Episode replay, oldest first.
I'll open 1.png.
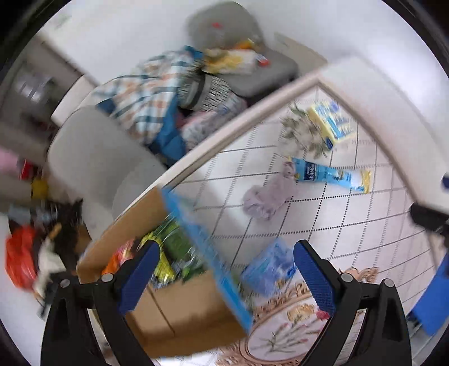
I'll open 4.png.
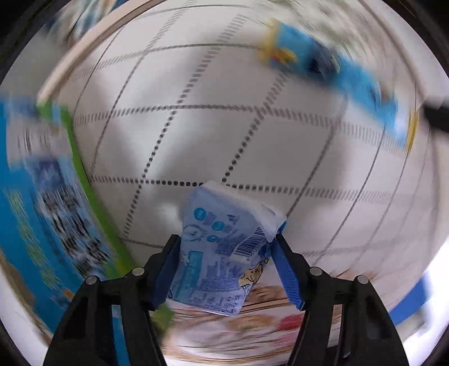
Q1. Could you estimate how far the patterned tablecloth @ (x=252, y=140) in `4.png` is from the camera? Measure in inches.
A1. Roughly 4in.

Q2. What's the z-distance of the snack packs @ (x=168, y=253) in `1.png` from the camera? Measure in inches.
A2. Roughly 10in.

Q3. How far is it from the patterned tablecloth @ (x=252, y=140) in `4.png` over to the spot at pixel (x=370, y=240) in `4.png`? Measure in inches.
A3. Roughly 5in.

